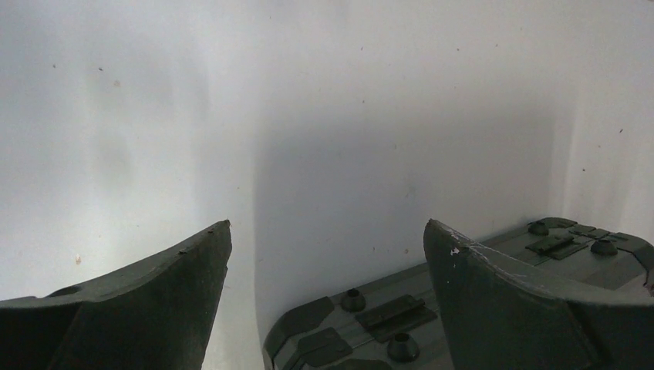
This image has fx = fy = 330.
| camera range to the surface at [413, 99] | 237 mm |
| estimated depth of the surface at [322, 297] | 238 mm |
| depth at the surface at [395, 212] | 252 mm |
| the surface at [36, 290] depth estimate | 158 mm |
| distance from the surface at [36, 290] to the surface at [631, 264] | 383 mm |
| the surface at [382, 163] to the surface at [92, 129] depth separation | 82 mm |
